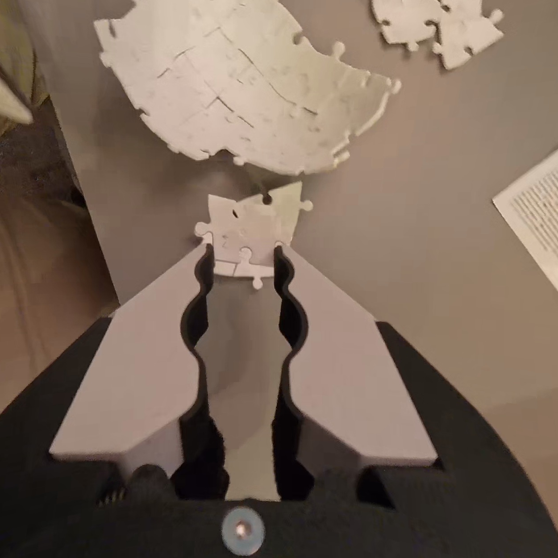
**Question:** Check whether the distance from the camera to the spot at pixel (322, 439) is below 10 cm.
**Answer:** yes

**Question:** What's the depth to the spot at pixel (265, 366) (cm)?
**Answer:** 20.2 cm

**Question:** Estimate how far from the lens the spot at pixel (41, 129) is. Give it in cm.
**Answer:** 85.4 cm

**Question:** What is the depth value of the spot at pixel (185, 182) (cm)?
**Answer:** 20.2 cm

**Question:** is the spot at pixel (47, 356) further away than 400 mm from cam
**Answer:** no

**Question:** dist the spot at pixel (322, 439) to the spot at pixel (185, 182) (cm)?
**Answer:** 17.1 cm

